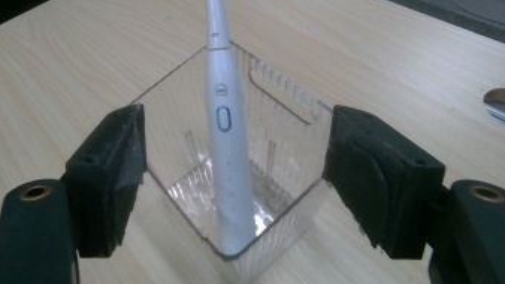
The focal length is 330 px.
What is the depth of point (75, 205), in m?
0.067
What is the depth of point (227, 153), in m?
0.204
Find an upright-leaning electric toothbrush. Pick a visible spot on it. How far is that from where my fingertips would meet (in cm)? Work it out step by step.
Where the fingertips would meet: pixel (232, 123), depth ≈ 11.2 cm
Upright-leaning electric toothbrush: pixel (224, 96), depth ≈ 20.0 cm
Forward = object depth - fingertip depth = 20.0 - 11.2 = 8.8 cm
Right of the fingertips ≈ 0.2 cm
Down from the fingertips ≈ -1.1 cm
Distance = sqrt(forward^2 + right^2 + down^2) = sqrt(8.8^2 + 0.2^2 + (-1.1)^2) = 8.9 cm
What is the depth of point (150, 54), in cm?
39.3
